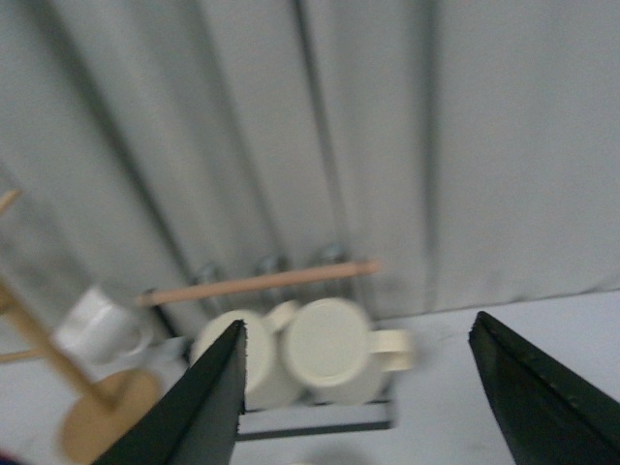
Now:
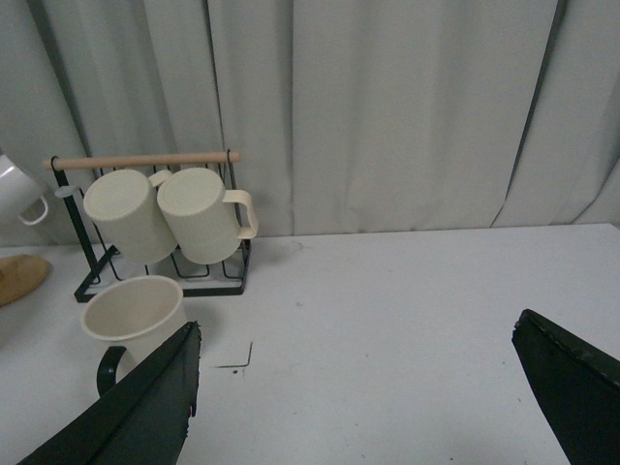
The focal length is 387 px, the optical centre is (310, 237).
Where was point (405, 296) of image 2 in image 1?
out of view
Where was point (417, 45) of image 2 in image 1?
out of view
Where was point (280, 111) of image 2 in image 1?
[421, 190]
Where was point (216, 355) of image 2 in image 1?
out of view
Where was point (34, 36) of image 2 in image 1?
[102, 153]
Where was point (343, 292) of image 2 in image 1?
hidden
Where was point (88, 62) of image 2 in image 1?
[168, 170]
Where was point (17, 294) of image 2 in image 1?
hidden
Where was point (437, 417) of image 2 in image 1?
out of view
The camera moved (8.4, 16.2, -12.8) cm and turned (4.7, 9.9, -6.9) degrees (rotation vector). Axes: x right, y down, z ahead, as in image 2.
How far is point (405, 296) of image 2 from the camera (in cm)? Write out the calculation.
Match in image 1: out of view, so can't triangulate
Depth ~ 51.4 cm
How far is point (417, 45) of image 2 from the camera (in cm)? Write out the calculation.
Match in image 1: out of view, so can't triangulate
Depth ~ 48.1 cm
